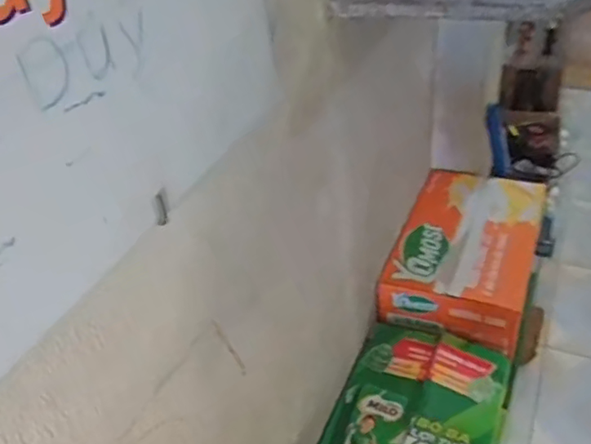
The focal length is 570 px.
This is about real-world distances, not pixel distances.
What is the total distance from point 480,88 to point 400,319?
0.549 metres

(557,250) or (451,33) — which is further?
(557,250)

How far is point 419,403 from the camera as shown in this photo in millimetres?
967

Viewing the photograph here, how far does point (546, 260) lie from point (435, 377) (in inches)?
37.64

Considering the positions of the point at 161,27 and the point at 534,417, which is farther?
the point at 534,417

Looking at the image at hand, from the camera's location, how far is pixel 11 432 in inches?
13.81

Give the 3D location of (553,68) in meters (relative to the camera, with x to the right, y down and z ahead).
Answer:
(0.868, -0.517, 1.904)

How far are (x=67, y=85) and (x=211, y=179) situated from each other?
17.2 centimetres

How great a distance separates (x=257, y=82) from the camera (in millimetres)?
496

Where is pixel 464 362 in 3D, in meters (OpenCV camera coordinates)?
(0.308, 0.257, 1.034)

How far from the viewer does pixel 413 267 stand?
1119mm

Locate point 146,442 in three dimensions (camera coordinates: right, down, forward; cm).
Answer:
(-12.8, 19.0, 48.8)

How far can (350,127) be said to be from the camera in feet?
2.685

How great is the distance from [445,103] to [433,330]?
1.651ft

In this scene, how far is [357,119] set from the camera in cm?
85.7

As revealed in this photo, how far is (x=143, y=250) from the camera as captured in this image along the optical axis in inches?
15.21

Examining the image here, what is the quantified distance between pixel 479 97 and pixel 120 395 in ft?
3.535

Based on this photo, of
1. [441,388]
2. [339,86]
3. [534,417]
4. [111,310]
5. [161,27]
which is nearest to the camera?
[161,27]

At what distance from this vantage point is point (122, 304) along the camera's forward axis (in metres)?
0.404

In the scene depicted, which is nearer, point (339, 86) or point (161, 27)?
point (161, 27)

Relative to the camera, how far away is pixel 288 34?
1.893ft

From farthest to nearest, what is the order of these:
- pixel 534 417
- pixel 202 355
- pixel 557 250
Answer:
pixel 557 250 → pixel 534 417 → pixel 202 355

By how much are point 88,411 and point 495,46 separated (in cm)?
111.7
